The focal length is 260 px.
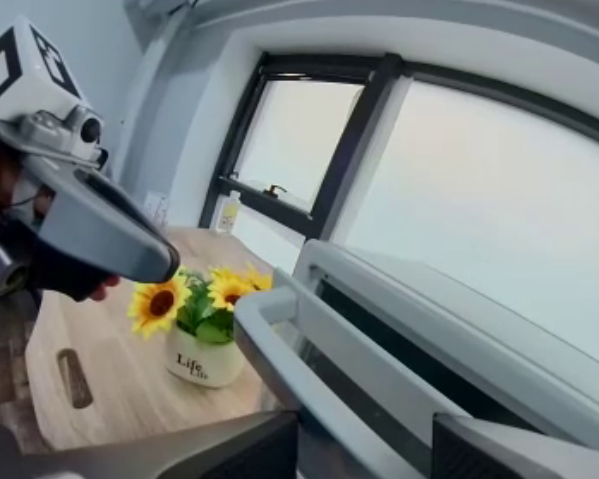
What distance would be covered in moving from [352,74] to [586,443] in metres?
1.524

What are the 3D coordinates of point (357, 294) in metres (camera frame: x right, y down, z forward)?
(0.043, 0.041, 0.188)

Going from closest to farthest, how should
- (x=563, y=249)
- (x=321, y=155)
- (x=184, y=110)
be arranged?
(x=563, y=249), (x=321, y=155), (x=184, y=110)

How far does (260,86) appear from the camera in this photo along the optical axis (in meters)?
1.656

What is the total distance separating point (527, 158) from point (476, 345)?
3.597ft

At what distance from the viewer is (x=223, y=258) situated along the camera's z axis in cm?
90.1

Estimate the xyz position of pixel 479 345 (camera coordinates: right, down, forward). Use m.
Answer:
(0.098, 0.057, 0.111)

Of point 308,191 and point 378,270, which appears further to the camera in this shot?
point 308,191

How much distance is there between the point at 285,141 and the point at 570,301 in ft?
5.313

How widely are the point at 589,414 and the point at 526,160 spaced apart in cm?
110.6

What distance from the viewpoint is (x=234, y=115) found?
5.564ft

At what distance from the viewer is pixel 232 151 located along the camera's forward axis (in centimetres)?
174.9

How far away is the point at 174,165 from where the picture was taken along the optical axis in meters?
1.580

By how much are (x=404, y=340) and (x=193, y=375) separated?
31.9cm

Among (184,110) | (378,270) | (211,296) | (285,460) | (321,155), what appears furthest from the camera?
(184,110)

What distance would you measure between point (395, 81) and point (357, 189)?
559 millimetres

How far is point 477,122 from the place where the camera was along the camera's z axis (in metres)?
0.906

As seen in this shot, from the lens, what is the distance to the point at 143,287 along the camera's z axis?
0.333m

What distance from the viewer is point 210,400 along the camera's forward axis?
0.327 m

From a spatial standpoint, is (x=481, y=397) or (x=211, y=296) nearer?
(x=481, y=397)

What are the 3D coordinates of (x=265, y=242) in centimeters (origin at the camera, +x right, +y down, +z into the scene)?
(-19.2, 1.7, 148.2)

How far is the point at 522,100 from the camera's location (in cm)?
76.5
